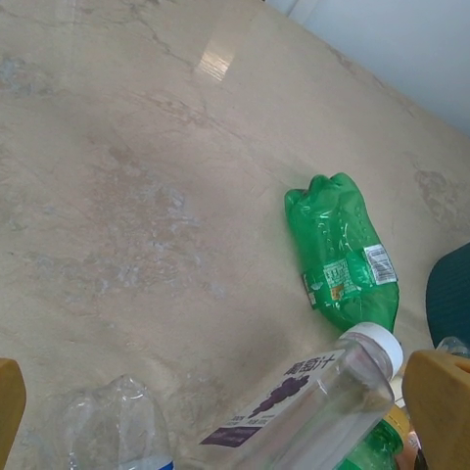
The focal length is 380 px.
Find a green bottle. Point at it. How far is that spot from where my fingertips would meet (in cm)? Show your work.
Where the fingertips would meet: pixel (209, 371), depth ≈ 9.4 cm
Green bottle: pixel (343, 254), depth ≈ 29.7 cm
Ahead = object depth − fingertip depth = 29.7 − 9.4 = 20.3 cm
Right of the fingertips ≈ 10.6 cm
Down from the fingertips ≈ -1.7 cm
Distance = √(ahead² + right² + down²) = √(20.3² + 10.6² + (-1.7)²) = 23.0 cm
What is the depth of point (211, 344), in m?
0.262
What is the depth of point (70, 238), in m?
0.257
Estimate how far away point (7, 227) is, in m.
0.244
